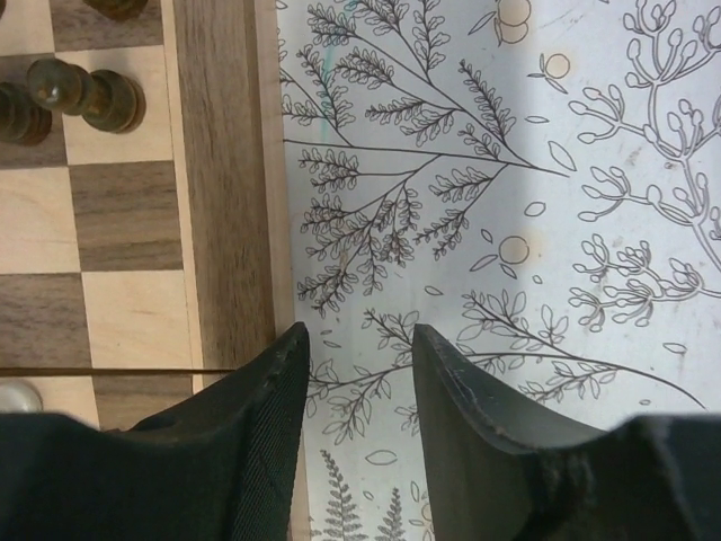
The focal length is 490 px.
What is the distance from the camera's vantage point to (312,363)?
0.536 ft

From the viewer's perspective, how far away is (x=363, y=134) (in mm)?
150

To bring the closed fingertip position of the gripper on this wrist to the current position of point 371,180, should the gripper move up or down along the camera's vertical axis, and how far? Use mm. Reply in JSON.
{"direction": "up", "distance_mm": 48}

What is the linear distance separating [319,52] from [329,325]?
85 mm

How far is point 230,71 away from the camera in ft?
0.416

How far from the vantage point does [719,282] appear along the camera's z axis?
0.478ft

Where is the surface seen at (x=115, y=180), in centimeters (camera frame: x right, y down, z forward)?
(-6.7, -2.5, 13.4)

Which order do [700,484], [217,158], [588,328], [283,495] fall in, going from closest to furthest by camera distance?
[700,484] → [283,495] → [217,158] → [588,328]

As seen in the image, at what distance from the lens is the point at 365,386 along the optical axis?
163 mm

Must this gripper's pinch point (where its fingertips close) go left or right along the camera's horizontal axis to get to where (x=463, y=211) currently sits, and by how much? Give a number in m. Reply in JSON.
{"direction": "right", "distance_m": 0.031}

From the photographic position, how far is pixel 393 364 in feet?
0.526

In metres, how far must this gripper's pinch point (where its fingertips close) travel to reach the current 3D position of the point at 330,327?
0.015

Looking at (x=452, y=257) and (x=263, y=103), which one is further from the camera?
(x=452, y=257)

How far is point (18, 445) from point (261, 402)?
0.055 metres

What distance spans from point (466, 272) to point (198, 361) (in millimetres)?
85

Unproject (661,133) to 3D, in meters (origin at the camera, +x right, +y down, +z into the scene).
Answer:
(0.088, -0.040, 0.141)

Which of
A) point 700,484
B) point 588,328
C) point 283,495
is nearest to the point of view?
point 700,484

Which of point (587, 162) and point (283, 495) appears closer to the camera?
point (283, 495)

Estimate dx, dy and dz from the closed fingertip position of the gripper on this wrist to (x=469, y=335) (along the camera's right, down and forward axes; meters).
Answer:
(0.035, 0.001, 0.007)

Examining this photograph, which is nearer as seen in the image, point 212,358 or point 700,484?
point 700,484

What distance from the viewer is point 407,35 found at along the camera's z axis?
0.145m

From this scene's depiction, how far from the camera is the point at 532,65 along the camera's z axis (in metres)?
0.142

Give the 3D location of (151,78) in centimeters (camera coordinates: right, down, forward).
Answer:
(-5.5, -5.1, 12.9)

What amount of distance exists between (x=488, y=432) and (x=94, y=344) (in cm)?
12.1

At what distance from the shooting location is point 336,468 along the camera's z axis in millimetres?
168
